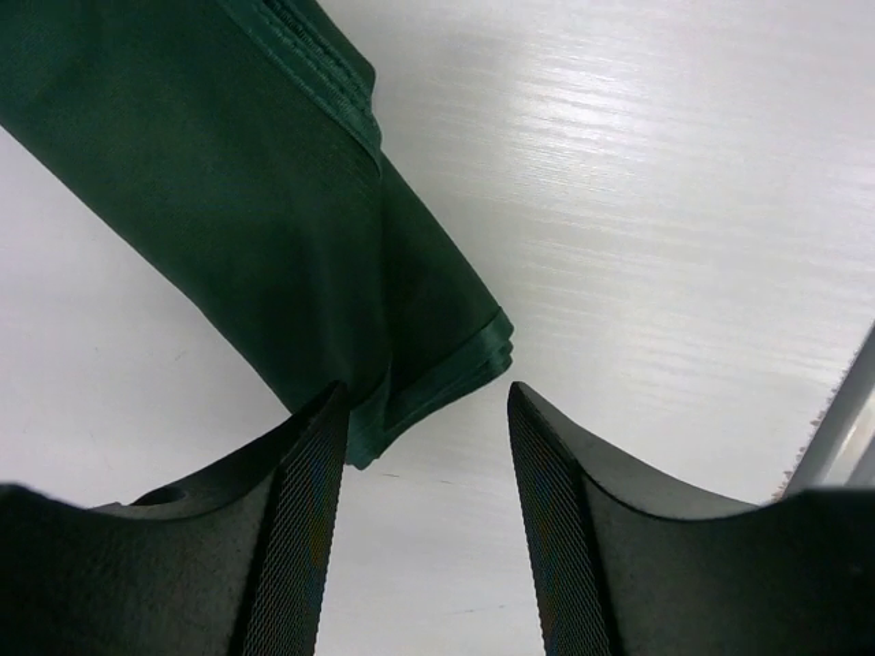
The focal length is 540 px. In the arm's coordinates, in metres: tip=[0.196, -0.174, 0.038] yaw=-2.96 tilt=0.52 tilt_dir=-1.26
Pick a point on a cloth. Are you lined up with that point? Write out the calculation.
Cloth: pixel (211, 126)
Spot straight below the gripper: (428, 389)
Gap right in the image ≈ -0.057 m
Gap up in the image ≈ 0.070 m
Image right, in the arm's axes = (cos(yaw), sin(yaw)) = (cos(-2.96), sin(-2.96)) = (-0.984, -0.181)
Image up, in the arm's axes = (-sin(yaw), cos(yaw)) = (0.181, -0.984)
Move = gap right * image right + gap up * image up = -0.057 * (-0.984, -0.181) + 0.070 * (0.181, -0.984) = (0.069, -0.059) m
Target = tip + move = (0.196, -0.174) + (0.069, -0.059) = (0.265, -0.233) m
Distance to move = sqrt(0.069^2 + (-0.059)^2) = 0.091 m
Lined up (within 0.02 m)? 0.091 >= 0.02, so no
